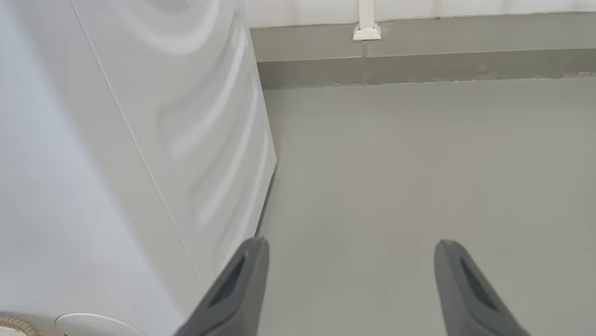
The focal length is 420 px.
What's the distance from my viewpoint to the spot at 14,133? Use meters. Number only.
0.290
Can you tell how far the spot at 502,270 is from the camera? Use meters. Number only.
0.507
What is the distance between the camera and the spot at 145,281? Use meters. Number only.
0.380
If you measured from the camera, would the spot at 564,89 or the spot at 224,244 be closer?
spot at 224,244
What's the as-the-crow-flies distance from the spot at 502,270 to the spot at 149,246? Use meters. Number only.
0.418
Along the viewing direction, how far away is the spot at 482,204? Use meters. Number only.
0.601
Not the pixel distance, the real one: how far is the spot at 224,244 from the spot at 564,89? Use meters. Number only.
0.745
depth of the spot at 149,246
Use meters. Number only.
0.359
